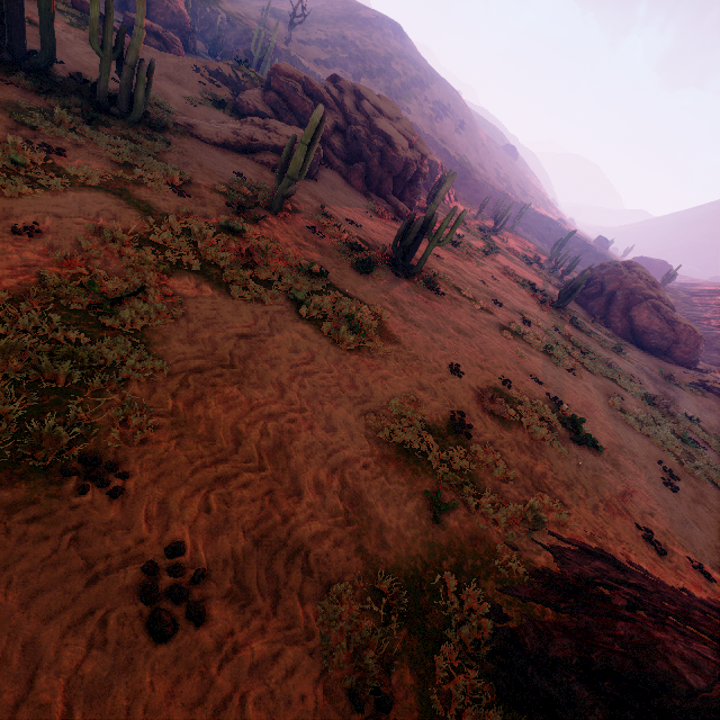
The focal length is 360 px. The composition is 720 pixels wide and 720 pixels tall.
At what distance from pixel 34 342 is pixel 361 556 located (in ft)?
16.7

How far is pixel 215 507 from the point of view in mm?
4227

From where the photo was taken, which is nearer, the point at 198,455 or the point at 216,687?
the point at 216,687

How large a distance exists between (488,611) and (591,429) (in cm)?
911

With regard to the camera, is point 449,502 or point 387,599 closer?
point 387,599

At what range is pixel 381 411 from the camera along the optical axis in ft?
23.3

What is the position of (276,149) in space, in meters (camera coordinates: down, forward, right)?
(-10.01, 17.08, -3.98)

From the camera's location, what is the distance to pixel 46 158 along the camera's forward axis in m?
8.00

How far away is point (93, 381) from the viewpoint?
15.0 ft

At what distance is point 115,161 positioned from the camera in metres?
9.53

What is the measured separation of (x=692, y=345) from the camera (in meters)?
27.1

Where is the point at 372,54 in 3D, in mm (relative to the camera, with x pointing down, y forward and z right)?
(-55042, 64875, 2331)

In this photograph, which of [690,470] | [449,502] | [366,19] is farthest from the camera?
[366,19]

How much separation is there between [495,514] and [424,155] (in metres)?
26.8

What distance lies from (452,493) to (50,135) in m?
12.5

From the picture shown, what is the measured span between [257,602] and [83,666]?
142 cm

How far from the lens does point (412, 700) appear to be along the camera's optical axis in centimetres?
372

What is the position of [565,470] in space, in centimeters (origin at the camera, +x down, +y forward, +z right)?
(271, 880, 502)

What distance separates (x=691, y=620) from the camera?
480 cm

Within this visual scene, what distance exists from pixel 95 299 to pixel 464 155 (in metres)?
75.6

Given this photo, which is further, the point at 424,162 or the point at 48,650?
the point at 424,162

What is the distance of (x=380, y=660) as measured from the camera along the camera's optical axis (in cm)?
384

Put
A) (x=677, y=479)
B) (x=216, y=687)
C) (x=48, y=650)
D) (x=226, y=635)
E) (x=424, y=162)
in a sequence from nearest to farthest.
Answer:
1. (x=48, y=650)
2. (x=216, y=687)
3. (x=226, y=635)
4. (x=677, y=479)
5. (x=424, y=162)
